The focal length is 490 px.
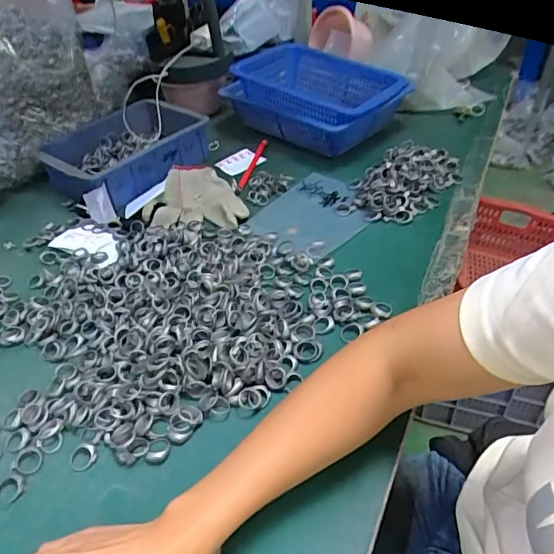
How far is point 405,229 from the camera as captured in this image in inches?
26.18

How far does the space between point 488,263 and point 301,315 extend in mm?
965

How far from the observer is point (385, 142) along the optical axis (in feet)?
2.746

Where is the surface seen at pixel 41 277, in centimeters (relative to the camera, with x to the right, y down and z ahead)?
(-31.3, 0.0, 65.2)

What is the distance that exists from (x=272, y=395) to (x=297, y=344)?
64 millimetres

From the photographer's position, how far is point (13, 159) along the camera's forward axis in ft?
2.769

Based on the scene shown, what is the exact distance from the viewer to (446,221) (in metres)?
0.673

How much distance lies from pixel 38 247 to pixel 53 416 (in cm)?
32.4

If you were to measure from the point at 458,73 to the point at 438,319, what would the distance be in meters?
0.816

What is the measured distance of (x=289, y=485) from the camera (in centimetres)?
36.1

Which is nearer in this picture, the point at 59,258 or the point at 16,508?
the point at 16,508

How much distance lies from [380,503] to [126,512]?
0.666 ft

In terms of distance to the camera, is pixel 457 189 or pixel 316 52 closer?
pixel 457 189

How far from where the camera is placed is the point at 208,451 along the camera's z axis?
430mm

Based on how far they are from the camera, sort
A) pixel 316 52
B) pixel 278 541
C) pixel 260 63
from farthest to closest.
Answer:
pixel 316 52, pixel 260 63, pixel 278 541

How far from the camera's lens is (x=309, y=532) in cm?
37.2

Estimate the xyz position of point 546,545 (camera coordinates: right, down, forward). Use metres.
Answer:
(0.145, 0.144, 0.264)

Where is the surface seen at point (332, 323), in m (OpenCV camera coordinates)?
(0.061, 0.051, 0.535)

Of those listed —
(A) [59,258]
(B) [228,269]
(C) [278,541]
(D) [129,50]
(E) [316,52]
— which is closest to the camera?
(C) [278,541]

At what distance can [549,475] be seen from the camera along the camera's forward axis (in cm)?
26.5

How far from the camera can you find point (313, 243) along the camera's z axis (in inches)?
25.47

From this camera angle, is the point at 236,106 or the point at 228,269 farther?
the point at 236,106

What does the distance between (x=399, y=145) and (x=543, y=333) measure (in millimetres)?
573
